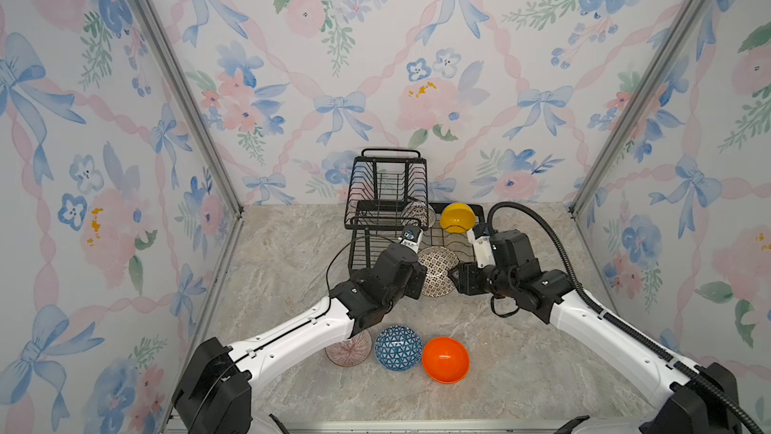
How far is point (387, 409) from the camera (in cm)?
82.3
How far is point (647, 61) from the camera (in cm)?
88.7
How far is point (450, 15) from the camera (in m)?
0.823
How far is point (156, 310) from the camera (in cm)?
82.6
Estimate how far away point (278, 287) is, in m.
1.036
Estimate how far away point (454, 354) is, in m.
0.863
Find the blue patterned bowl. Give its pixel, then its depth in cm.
(398, 348), 90.6 cm
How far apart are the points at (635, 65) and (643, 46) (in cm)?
4.4
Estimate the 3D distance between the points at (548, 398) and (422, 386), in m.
0.297
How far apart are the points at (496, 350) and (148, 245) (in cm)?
87.3
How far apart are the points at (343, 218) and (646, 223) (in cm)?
80.1
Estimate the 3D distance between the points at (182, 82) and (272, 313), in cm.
63.7
